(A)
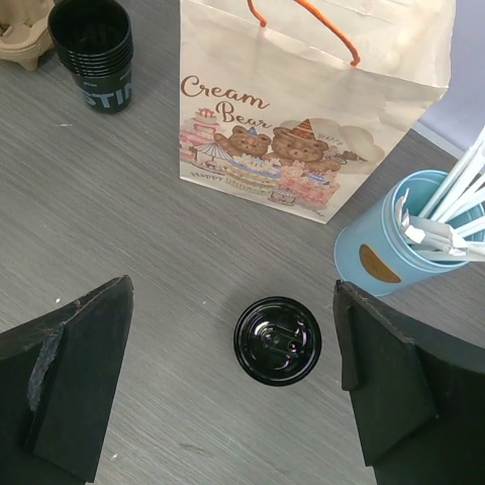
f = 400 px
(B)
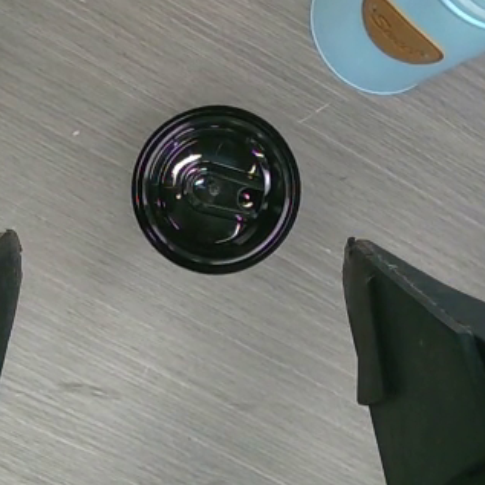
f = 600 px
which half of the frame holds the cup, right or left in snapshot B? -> Right.
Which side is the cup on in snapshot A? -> Right.
